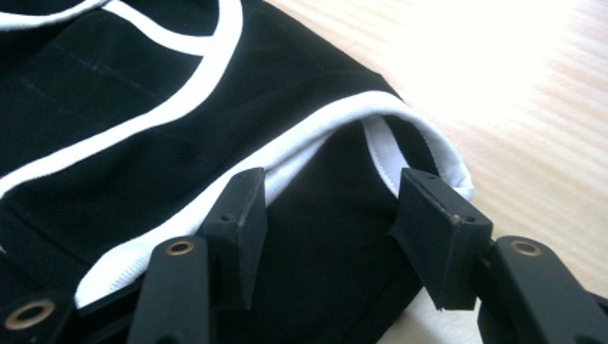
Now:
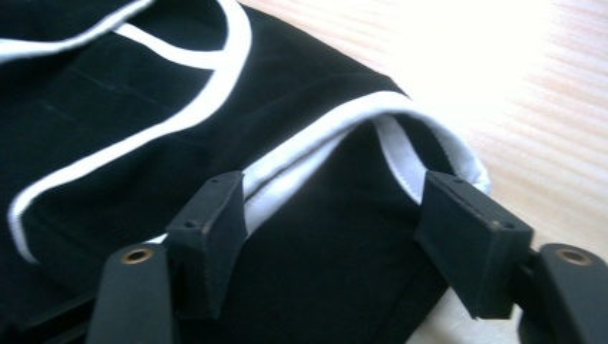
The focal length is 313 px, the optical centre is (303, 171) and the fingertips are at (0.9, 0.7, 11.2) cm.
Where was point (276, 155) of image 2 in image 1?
[322, 114]
